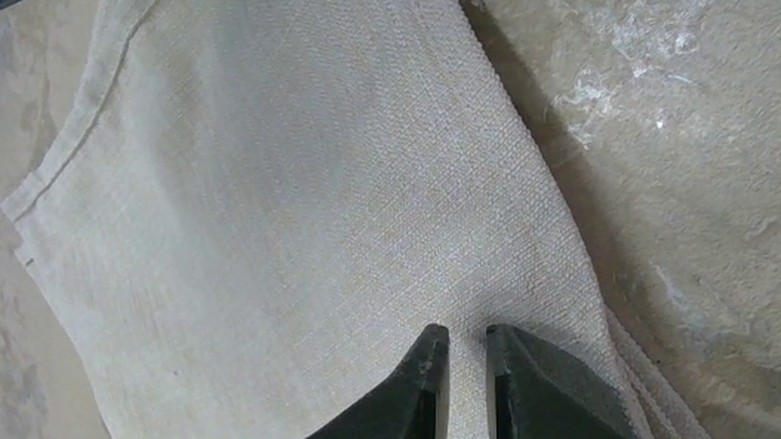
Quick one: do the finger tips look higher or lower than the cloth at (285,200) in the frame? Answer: Lower
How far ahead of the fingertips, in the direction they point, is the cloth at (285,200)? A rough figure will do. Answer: Approx. 6 cm
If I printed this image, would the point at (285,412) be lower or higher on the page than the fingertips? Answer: Lower
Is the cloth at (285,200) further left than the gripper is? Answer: Yep
